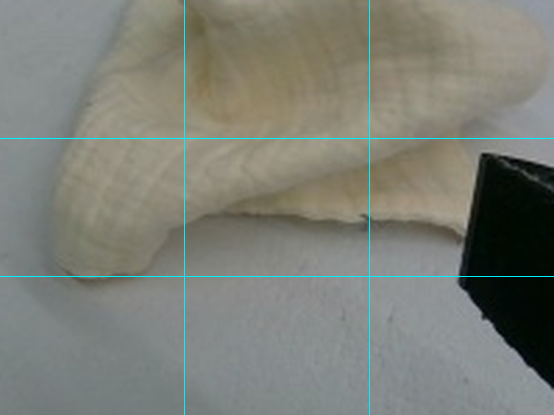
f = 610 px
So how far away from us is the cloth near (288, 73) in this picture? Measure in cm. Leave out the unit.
19.5
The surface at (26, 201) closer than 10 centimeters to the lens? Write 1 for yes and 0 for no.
0
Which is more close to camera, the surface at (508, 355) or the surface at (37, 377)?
surface at (37, 377)
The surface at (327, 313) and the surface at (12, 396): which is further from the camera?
surface at (327, 313)
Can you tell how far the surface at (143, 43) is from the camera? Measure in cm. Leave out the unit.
23.0
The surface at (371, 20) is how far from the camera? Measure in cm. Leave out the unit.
18.3
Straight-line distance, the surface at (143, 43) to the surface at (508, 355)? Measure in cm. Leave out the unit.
16.1
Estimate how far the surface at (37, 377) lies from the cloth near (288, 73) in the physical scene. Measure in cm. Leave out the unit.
11.7
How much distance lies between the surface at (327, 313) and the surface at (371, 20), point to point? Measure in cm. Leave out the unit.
8.6
